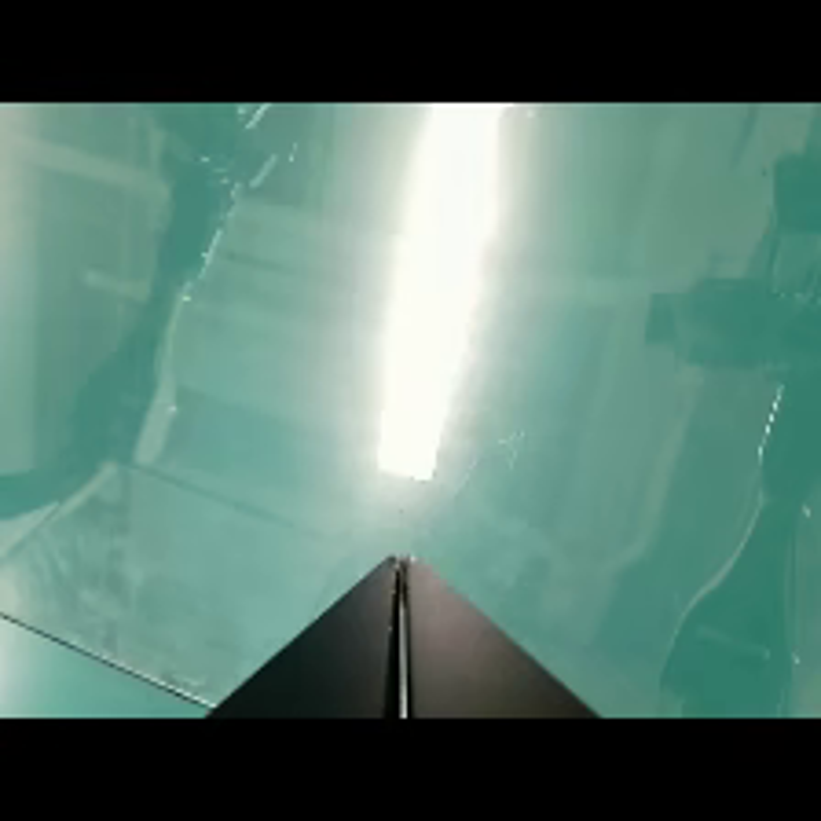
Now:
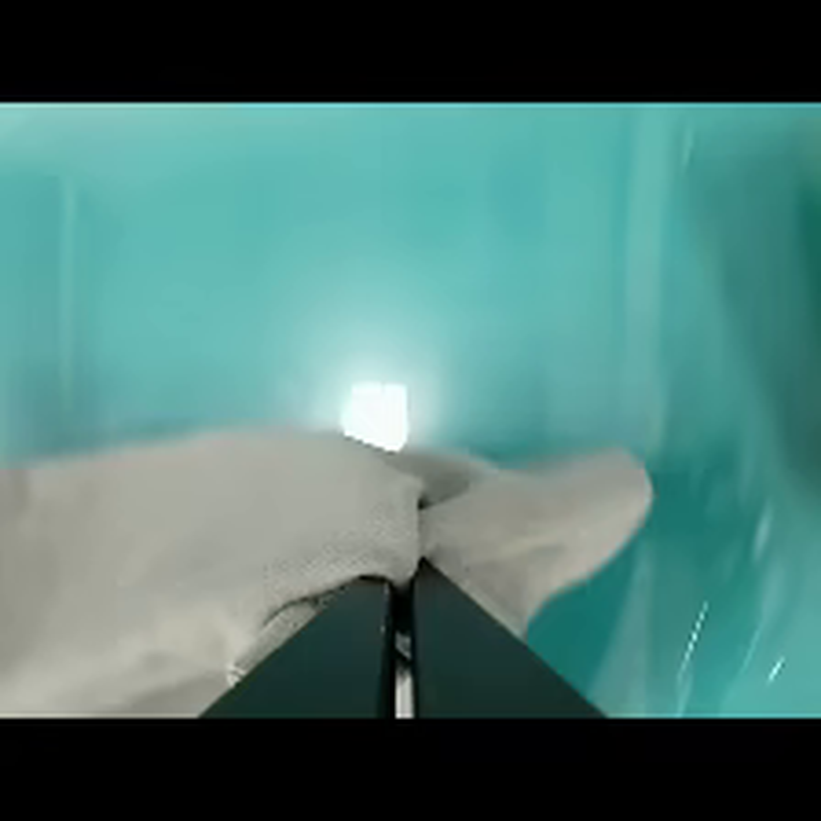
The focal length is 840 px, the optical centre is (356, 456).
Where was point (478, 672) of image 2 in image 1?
on the gripper
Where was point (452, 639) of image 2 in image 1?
on the gripper
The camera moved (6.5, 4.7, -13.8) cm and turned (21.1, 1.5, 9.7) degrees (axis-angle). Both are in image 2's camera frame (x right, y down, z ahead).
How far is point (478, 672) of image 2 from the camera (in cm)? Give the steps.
In image 1: it moves with the camera, so can't triangulate
Estimated depth ≈ 11.4 cm
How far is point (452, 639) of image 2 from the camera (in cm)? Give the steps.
In image 1: it moves with the camera, so can't triangulate
Estimated depth ≈ 12.6 cm
